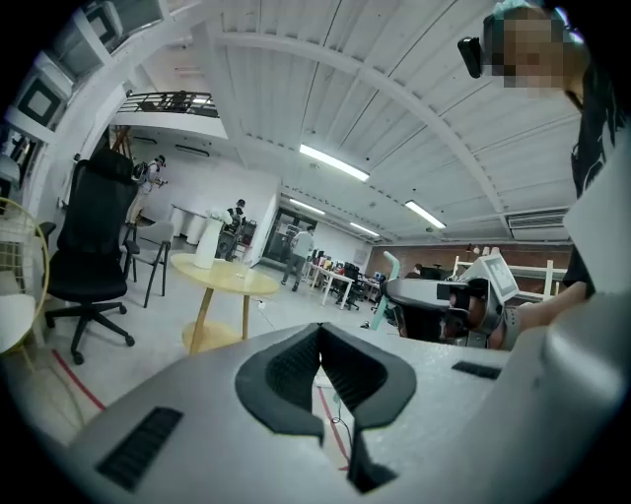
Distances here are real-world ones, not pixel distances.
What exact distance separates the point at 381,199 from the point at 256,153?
10.983 ft

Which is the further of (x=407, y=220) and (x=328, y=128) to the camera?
(x=407, y=220)

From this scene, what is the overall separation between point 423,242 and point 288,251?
4.738 meters

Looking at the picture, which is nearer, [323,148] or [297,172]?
[323,148]

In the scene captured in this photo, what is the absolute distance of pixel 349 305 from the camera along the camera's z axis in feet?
12.383

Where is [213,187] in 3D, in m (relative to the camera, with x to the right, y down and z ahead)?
(-2.887, -1.760, 3.464)

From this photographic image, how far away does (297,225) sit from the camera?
5237mm

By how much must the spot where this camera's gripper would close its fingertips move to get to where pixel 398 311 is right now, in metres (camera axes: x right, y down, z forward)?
(0.107, 0.033, 0.077)

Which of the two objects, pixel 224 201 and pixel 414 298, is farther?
pixel 224 201

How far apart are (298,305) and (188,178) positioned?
454.5 centimetres

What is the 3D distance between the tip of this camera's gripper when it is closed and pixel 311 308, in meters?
3.007

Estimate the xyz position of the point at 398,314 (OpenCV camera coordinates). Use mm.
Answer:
(117, 92, 189)

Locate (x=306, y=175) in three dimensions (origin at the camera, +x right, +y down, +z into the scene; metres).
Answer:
(-0.300, -1.998, 3.700)

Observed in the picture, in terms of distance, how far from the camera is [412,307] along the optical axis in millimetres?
167

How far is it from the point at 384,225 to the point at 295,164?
12.002ft

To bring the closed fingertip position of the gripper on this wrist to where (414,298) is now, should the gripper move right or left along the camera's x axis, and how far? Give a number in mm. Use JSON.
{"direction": "right", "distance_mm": 106}

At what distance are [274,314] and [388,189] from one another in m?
3.397

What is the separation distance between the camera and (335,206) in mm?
5030

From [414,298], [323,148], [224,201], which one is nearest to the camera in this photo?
[414,298]

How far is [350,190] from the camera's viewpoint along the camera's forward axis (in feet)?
12.103

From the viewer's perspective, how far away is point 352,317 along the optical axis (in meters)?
3.077

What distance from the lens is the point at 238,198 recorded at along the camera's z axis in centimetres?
369.5

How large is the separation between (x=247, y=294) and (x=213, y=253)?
30.3 cm

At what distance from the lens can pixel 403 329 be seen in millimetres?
183

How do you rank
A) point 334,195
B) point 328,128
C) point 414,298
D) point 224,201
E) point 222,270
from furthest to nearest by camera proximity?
point 334,195 → point 224,201 → point 328,128 → point 222,270 → point 414,298

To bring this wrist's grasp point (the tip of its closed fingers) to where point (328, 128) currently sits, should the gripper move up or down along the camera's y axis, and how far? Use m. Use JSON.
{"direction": "up", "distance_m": 2.010}

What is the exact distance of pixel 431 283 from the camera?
14.8 cm
